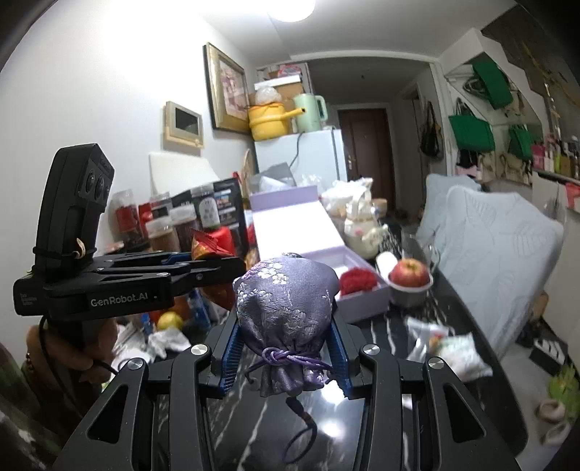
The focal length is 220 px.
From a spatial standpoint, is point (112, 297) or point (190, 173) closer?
point (112, 297)

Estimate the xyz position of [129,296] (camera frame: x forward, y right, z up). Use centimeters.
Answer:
(8.9, -7.7, -2.4)

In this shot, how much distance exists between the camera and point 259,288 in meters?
0.099

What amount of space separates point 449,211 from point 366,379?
2.334 feet

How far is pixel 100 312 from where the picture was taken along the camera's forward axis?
8.0 cm

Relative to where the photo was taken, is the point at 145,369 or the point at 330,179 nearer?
the point at 145,369

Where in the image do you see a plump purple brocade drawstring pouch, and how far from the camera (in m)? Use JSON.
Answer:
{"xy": [286, 307], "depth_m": 0.091}

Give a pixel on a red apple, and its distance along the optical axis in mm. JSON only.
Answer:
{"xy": [409, 273], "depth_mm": 359}

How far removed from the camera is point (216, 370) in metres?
0.069

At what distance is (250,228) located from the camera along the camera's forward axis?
29.11 inches

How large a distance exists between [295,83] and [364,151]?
287.6 centimetres

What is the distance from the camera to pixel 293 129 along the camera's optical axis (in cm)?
131.7

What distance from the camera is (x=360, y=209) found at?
560mm

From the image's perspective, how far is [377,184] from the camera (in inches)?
149.41

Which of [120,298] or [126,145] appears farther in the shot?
[126,145]

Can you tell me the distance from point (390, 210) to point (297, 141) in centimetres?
318.2

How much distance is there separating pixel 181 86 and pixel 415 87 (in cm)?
273.3

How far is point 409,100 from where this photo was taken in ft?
7.976

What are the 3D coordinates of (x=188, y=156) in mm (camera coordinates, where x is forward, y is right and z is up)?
(743, -371, 344)
